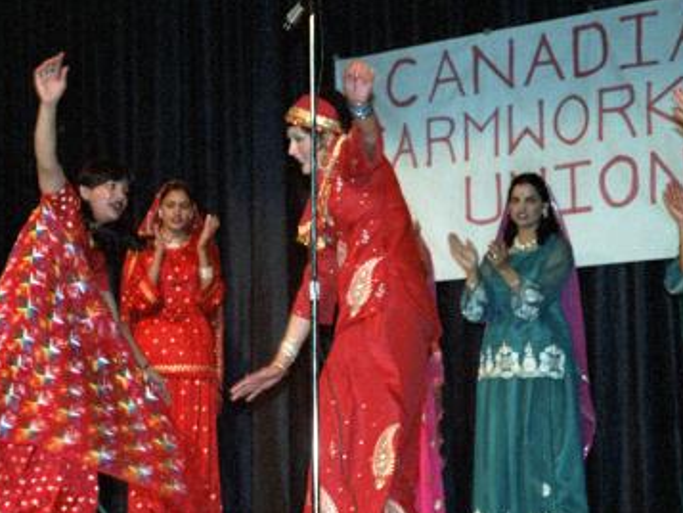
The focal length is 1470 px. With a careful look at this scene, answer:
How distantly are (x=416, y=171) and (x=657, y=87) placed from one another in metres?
1.08

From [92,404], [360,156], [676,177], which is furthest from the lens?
[676,177]

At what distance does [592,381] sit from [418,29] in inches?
68.1

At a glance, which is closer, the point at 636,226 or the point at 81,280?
the point at 81,280

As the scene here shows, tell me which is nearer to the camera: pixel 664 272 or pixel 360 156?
pixel 360 156

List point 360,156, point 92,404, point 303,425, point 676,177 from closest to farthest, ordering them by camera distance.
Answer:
point 360,156
point 92,404
point 676,177
point 303,425

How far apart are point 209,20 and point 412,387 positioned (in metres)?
3.70

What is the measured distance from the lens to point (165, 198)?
6.62 m

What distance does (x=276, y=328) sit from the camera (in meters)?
6.92

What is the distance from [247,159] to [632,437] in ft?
7.49

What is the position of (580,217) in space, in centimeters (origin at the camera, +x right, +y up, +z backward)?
(95, 15, -595)

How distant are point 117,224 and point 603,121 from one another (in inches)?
91.8

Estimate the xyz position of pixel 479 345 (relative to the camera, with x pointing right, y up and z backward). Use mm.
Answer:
(599, -389, -6451)

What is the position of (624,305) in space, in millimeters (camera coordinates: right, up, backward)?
(1134, -198, -5985)

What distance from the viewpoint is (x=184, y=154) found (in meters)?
7.24

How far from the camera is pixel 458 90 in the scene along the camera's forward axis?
6319 millimetres

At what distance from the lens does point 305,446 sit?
22.2 ft

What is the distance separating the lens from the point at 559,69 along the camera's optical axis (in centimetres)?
607

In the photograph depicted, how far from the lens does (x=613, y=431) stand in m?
6.01

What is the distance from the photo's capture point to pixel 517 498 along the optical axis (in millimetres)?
5834

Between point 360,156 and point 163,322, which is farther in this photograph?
point 163,322

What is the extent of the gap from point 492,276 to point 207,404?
1.48 meters

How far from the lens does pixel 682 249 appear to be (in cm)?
540
